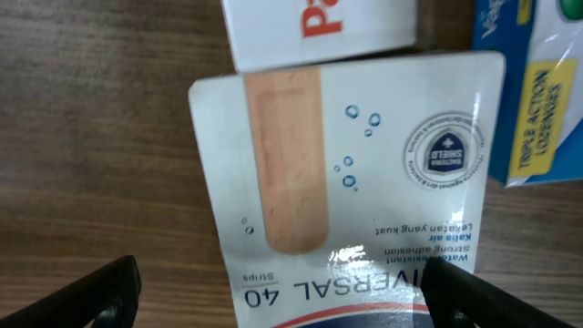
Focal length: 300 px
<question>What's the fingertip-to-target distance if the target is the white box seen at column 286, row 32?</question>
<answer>73 mm from the fingertips.</answer>
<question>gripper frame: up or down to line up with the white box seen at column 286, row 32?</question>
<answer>Shift up.</answer>
